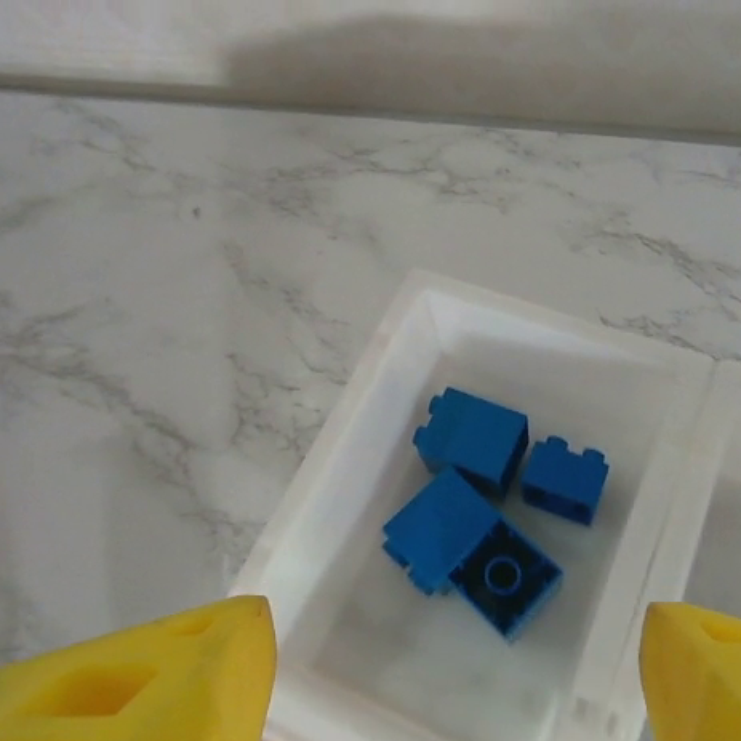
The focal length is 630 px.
The width across the blue lego at pixel column 562, row 480 works out to 3.1 cm.
